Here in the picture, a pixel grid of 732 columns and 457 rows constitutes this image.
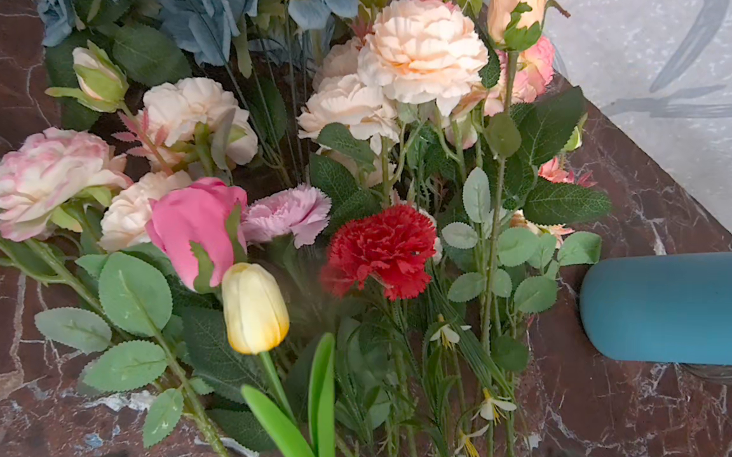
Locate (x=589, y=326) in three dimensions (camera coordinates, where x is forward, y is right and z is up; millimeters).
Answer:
(450, 226, -94)

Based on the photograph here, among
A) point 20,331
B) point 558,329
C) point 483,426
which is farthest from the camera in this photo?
point 558,329

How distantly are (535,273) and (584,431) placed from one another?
0.173 m

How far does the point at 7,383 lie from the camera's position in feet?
0.783

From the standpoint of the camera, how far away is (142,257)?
0.235 m

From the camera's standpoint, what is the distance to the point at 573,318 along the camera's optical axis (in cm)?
46.4

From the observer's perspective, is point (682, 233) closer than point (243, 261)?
No

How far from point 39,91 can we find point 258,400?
0.784 feet

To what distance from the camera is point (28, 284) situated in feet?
0.825

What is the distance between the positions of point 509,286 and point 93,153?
0.313 meters

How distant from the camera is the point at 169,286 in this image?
24.3 cm

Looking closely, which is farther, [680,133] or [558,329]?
[680,133]

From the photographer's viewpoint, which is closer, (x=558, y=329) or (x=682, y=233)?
(x=558, y=329)

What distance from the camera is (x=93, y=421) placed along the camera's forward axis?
0.838ft

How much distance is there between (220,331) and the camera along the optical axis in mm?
254

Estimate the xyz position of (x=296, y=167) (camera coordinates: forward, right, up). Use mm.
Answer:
(312, -52, 42)

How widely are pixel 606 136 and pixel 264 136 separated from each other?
17.16 inches

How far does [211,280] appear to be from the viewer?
9.05 inches

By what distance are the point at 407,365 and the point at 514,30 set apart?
236mm

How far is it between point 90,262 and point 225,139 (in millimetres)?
108

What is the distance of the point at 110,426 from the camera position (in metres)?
0.259

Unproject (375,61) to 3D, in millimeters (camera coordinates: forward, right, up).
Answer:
(260, 5, 95)

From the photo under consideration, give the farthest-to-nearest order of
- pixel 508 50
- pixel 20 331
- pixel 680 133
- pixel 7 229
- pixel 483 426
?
pixel 680 133, pixel 483 426, pixel 508 50, pixel 20 331, pixel 7 229
